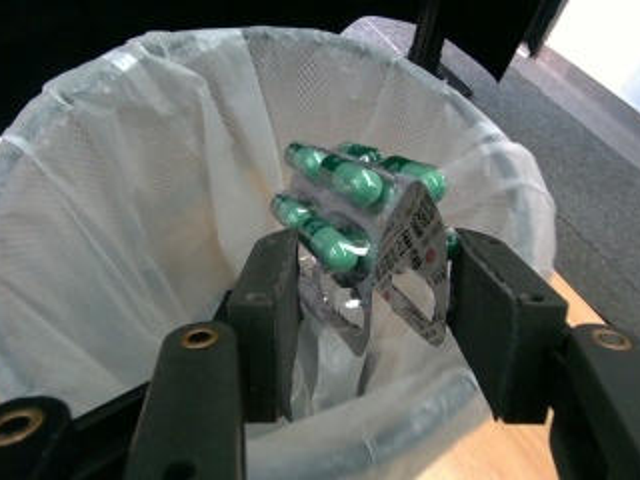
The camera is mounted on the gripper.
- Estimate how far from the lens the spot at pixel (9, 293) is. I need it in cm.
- about 17 centimeters
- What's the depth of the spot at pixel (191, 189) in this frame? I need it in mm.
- about 306 millimeters
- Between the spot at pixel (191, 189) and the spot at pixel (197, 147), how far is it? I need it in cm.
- about 4 centimeters
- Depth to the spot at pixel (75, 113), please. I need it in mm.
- about 213 millimeters
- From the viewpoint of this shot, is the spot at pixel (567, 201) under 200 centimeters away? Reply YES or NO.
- YES
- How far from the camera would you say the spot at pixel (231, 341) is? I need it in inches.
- about 3 inches
